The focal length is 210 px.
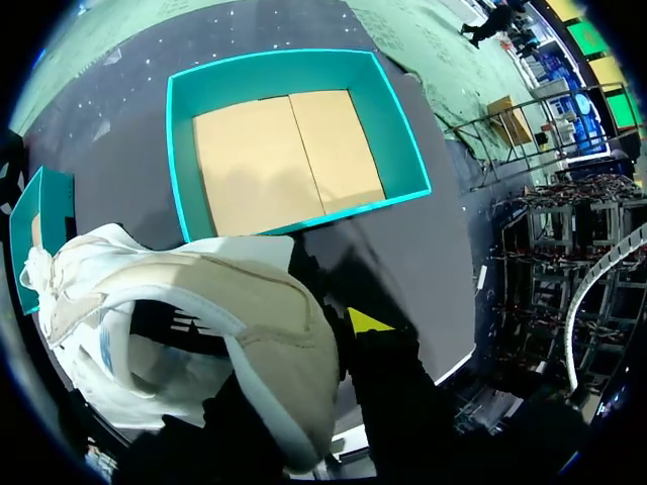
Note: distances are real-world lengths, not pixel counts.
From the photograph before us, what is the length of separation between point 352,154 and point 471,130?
76.14 inches

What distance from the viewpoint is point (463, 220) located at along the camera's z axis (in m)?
0.53

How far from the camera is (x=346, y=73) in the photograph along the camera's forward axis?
1.170ft

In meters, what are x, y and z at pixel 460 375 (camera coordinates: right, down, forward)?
(1.435, 1.552, 1.601)

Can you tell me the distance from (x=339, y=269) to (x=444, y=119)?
6.167ft

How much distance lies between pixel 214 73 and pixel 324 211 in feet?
1.08

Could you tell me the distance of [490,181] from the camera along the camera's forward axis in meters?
1.71

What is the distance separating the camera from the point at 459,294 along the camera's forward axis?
52.9cm

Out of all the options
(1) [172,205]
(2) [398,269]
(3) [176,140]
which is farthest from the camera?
(2) [398,269]

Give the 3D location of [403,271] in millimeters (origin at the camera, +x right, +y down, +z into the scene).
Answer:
(173, 89, 464)

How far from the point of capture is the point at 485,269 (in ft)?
5.42

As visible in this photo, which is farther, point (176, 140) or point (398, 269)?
point (398, 269)

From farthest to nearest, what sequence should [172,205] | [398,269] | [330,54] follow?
[398,269]
[172,205]
[330,54]

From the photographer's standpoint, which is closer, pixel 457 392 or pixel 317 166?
pixel 317 166

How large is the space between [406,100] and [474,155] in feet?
5.66

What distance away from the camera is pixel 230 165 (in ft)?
1.17

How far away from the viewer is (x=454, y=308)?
0.52 metres

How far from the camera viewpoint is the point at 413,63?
1496mm

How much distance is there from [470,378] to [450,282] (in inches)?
93.59

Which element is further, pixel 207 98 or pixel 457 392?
pixel 457 392

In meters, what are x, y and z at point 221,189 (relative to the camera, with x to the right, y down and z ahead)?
(-0.194, -0.078, 0.353)

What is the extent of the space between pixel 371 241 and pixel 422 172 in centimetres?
18.1

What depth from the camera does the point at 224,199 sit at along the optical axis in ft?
1.17
